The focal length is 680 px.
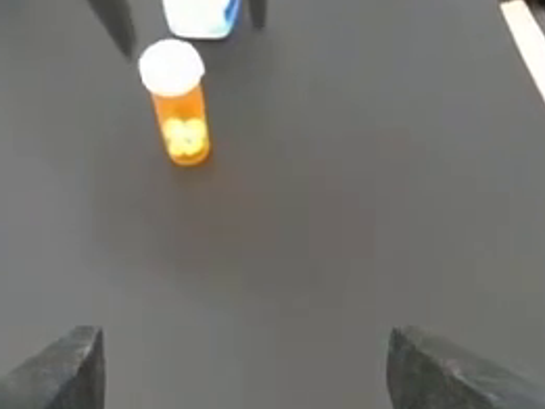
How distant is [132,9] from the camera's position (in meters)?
0.41

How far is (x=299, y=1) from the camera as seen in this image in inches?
16.16

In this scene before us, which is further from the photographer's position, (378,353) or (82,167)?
(82,167)

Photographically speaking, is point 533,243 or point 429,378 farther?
point 533,243

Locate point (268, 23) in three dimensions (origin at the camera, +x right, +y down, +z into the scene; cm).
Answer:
(-0.4, -10.4, 40.1)

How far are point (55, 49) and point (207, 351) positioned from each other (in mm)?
216

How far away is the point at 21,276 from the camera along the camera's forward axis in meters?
0.31

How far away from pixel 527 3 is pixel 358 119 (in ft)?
0.42

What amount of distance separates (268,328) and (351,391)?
0.145ft

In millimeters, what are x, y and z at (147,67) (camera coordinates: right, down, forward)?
(-57, -61, 301)

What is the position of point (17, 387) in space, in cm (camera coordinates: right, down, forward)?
(-3.0, 2.2, 7.6)

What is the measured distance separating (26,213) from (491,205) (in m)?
0.23

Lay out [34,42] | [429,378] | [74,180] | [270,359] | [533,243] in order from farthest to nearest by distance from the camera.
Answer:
1. [34,42]
2. [74,180]
3. [533,243]
4. [270,359]
5. [429,378]

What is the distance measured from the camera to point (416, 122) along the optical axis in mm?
358

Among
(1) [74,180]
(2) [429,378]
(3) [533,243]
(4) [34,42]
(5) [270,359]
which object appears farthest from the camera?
(4) [34,42]

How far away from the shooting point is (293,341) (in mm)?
294

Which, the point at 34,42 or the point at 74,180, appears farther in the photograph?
the point at 34,42

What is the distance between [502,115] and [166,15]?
0.20 m

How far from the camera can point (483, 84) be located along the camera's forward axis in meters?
0.37

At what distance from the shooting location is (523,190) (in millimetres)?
333

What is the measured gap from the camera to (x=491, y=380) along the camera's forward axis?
85mm

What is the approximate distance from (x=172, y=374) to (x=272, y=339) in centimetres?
4.6

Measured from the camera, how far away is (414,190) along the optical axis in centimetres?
33.5
